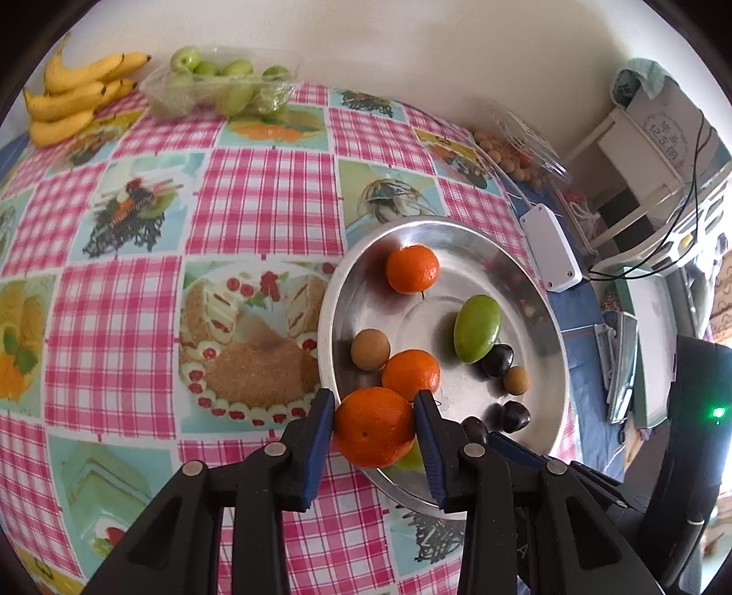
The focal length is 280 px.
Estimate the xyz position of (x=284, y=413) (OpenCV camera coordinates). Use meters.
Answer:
(-0.053, 0.056, 0.160)

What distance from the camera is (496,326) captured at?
20.1 cm

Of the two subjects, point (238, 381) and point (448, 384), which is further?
point (448, 384)

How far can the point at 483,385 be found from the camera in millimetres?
220

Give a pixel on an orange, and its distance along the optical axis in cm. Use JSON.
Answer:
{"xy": [374, 427], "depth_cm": 10.8}

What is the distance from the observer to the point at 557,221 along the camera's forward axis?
0.31m

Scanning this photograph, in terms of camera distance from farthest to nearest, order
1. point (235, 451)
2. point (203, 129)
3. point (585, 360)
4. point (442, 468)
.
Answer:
1. point (585, 360)
2. point (203, 129)
3. point (235, 451)
4. point (442, 468)

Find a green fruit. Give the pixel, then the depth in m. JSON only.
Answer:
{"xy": [477, 327], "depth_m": 0.198}

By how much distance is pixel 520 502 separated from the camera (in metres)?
0.06

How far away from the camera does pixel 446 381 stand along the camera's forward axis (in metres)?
0.21

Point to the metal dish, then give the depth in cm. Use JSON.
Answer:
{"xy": [544, 330], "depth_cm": 23.5}

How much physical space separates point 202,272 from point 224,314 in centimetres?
3.7

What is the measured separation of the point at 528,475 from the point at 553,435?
175 mm

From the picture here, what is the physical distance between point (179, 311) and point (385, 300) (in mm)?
149

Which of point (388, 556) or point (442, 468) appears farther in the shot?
point (388, 556)

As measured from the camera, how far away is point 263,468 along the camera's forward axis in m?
0.07

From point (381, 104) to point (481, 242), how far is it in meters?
0.28

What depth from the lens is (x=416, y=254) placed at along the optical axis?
192 millimetres

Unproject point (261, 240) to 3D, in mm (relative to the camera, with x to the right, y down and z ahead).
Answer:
(-82, -61, 192)

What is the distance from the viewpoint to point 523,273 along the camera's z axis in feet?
0.80
